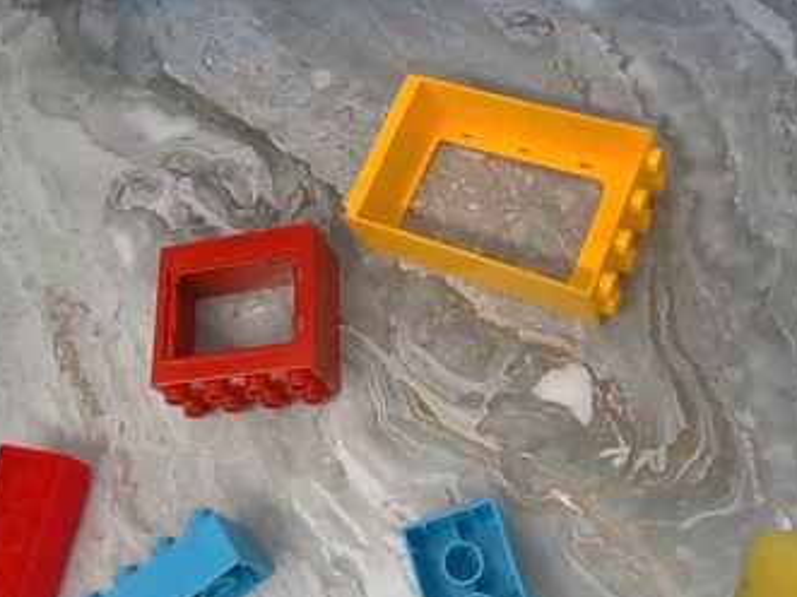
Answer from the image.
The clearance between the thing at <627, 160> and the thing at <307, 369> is 1 cm.
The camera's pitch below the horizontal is 63°.
